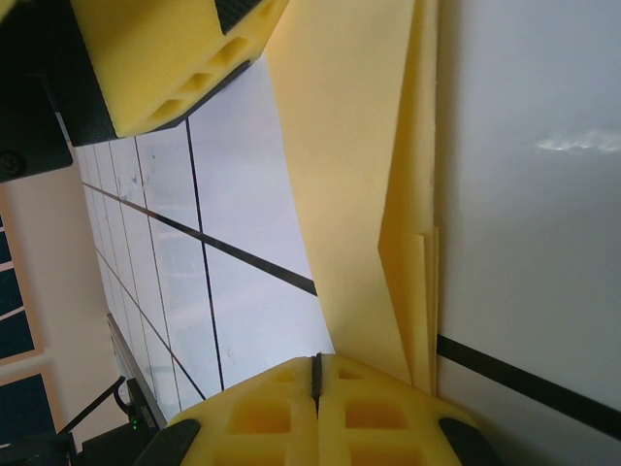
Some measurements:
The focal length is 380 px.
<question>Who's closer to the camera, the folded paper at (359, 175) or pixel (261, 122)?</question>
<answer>folded paper at (359, 175)</answer>
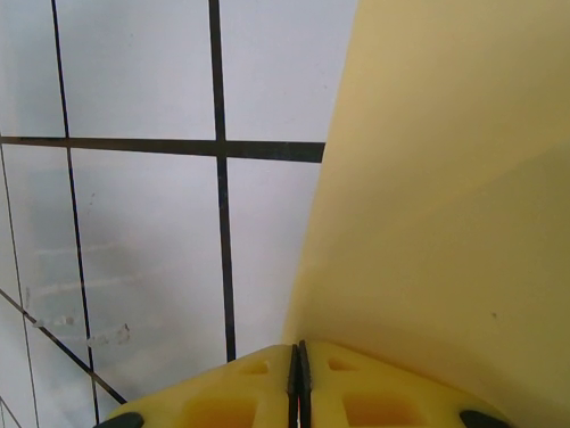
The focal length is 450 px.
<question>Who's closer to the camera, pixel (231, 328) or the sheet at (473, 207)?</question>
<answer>sheet at (473, 207)</answer>
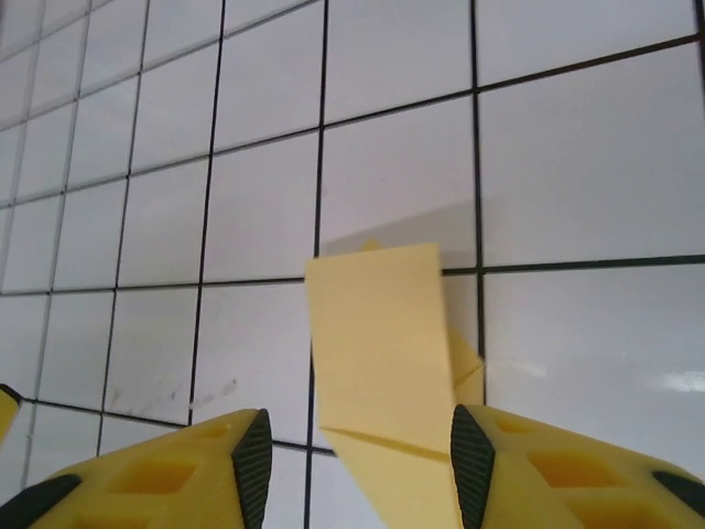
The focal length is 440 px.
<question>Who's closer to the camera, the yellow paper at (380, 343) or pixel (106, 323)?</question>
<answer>yellow paper at (380, 343)</answer>
